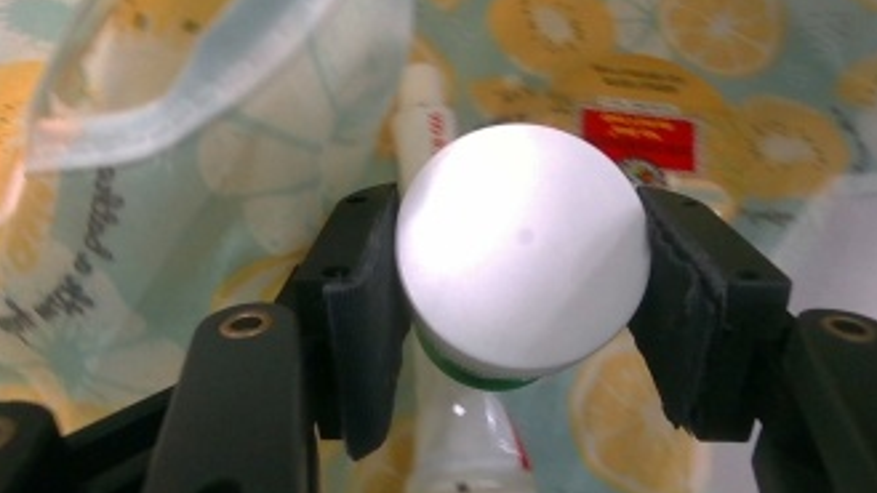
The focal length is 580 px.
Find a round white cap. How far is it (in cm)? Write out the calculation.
Pixel: (521, 217)
Edges: (405, 288), (640, 209)
Size in the image = sqrt((640 - 405)^2 + (288 - 209)^2) = 248 px
Actual size ≈ 3.7 cm
Distance = focal length * actual size / size in the image = 580 * 3.7 / 248 = 8.7 cm
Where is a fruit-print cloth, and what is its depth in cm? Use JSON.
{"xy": [843, 81], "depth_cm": 21.6}
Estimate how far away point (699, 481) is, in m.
0.172
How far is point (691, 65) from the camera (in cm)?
21.7
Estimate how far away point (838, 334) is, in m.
0.070
